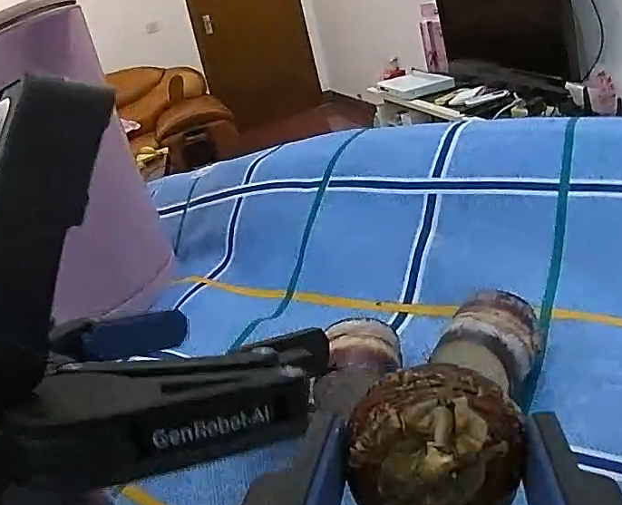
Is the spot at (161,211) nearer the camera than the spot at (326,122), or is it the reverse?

spot at (161,211)

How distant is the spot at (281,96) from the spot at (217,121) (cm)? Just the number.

123

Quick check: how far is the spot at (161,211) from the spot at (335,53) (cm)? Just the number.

386

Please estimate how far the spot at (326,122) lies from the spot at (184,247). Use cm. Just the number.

369

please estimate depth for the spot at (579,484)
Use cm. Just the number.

8

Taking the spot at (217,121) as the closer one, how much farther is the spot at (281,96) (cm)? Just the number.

109

